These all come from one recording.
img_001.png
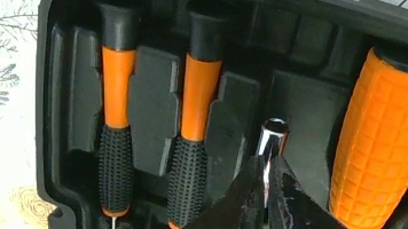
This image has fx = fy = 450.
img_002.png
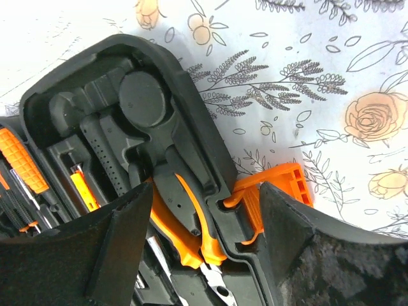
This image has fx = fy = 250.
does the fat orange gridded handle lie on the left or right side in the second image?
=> left
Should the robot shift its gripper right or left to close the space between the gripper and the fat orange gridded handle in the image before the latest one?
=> right
